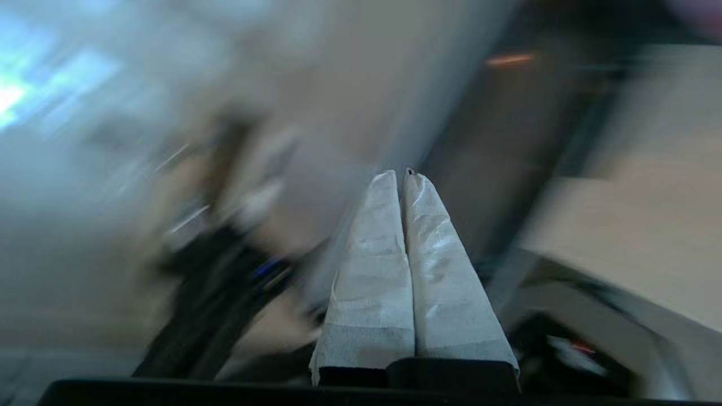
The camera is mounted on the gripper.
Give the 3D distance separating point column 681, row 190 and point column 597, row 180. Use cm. They're about 7.4 centimetres apart.
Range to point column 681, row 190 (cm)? Around 35.6 centimetres.
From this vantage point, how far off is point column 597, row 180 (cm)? 40.7 centimetres from the camera.
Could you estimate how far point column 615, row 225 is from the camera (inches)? About 15.2 inches from the camera.
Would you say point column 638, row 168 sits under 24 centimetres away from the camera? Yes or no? no
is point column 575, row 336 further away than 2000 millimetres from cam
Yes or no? no
